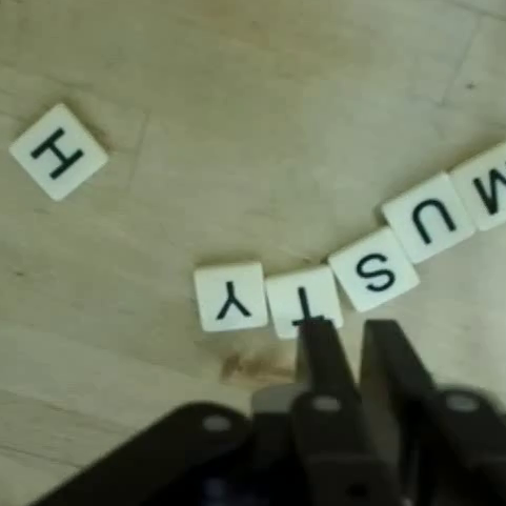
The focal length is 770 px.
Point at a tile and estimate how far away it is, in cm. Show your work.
Pixel: (59, 155)
Edges: (33, 124), (84, 182)
Size in the image = sqrt((84 - 33)^2 + (182 - 124)^2) = 77 px
Real size ≈ 1.9 cm
Depth = focal length * real size / size in the image = 770 * 1.9 / 77 = 19.0 cm
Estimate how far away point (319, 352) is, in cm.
15.1
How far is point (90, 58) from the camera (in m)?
0.190
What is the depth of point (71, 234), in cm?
20.9
